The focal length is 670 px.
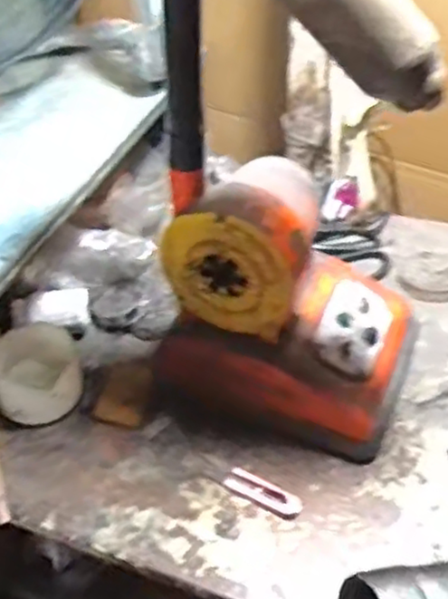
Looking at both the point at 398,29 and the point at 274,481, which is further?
the point at 274,481

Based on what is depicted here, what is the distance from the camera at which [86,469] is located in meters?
0.656

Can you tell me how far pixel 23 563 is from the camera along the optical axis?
832mm

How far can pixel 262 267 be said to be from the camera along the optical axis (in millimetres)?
579

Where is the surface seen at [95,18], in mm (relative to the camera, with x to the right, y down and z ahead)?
(-190, -415, 937)

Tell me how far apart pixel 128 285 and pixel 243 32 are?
1.341ft

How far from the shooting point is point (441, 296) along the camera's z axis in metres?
0.806

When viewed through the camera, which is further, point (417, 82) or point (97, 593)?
point (97, 593)

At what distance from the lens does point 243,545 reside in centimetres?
60.3

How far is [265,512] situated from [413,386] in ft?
0.691

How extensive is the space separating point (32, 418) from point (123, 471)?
0.111m

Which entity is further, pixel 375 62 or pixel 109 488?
pixel 109 488

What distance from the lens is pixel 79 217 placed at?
77.7 cm

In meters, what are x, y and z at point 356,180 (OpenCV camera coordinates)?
(0.173, -0.157, 0.881)

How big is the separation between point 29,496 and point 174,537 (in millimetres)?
139

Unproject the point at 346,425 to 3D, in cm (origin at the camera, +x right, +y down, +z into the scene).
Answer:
(11.3, 11.6, 65.3)

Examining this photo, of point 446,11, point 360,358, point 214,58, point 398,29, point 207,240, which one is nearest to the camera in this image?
point 398,29

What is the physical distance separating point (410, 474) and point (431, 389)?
0.106m

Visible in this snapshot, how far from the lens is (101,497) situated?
0.635 m

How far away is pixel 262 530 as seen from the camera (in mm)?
611

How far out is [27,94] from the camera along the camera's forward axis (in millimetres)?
842

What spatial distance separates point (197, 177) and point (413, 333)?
319mm

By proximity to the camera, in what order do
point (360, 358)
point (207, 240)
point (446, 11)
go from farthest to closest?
point (446, 11) > point (360, 358) > point (207, 240)
